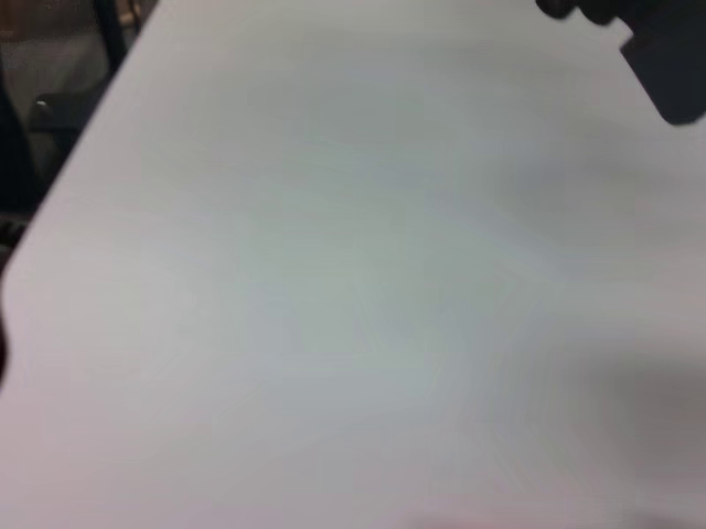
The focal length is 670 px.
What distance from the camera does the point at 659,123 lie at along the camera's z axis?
0.385 m

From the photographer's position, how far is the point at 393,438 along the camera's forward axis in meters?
0.259

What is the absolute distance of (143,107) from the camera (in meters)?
0.387

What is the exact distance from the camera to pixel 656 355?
0.938 feet

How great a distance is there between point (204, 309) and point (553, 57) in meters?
0.276

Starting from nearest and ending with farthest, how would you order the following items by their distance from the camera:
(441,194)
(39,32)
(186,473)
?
1. (186,473)
2. (441,194)
3. (39,32)

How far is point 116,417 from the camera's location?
0.263 m

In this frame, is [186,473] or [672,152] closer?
[186,473]

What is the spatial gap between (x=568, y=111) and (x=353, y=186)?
14.0 centimetres

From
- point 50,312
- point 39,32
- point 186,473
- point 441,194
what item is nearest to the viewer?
point 186,473

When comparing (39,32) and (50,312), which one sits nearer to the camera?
(50,312)

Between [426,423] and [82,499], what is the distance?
129 millimetres

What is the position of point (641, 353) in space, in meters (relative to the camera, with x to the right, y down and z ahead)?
(0.120, 0.036, 0.286)

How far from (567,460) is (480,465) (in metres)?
0.033

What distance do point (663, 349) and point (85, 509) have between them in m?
0.238

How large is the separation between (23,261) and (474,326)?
0.210 metres

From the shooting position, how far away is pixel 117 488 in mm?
245

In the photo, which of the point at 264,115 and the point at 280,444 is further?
the point at 264,115

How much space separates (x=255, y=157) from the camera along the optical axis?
0.362 m

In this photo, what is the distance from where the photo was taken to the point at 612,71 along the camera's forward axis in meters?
0.417

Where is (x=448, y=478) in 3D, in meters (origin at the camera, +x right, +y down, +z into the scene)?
(0.033, 0.078, 0.249)

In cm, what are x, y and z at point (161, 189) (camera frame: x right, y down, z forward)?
(-10.2, -4.1, 34.5)

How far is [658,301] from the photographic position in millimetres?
304
